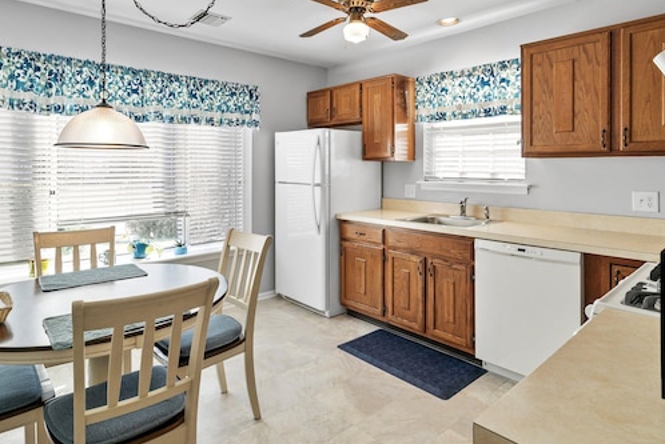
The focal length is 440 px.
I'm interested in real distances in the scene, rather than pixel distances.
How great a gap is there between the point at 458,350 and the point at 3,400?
2.73 meters

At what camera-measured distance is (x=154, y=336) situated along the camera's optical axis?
1600mm

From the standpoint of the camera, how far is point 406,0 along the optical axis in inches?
95.1

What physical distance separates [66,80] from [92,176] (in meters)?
0.76

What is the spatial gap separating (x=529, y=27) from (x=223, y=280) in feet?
9.56

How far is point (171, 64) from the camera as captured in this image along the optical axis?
3.83 meters

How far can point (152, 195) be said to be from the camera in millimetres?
3904

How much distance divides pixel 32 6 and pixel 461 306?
12.4ft

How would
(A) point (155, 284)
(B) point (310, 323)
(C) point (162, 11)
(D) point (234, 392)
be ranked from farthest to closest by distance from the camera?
(B) point (310, 323) > (C) point (162, 11) > (D) point (234, 392) > (A) point (155, 284)

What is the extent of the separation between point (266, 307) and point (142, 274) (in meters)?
2.01

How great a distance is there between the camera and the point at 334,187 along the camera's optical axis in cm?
404

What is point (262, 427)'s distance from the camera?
95.0 inches

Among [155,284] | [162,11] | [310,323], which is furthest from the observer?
[310,323]

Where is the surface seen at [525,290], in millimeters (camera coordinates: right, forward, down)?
(1210, 2767, 424)

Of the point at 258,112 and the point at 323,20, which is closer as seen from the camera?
the point at 323,20

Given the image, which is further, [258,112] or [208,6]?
[258,112]

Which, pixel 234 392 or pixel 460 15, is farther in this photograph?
pixel 460 15

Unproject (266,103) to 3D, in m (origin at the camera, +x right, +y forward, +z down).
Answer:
(-0.69, 4.53, -1.25)

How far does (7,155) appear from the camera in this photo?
122 inches

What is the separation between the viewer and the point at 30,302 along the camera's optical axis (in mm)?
2028

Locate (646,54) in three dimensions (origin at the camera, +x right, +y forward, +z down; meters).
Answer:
(1.77, 2.43, -0.95)

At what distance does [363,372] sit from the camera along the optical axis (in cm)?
304

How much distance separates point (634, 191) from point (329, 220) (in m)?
2.33
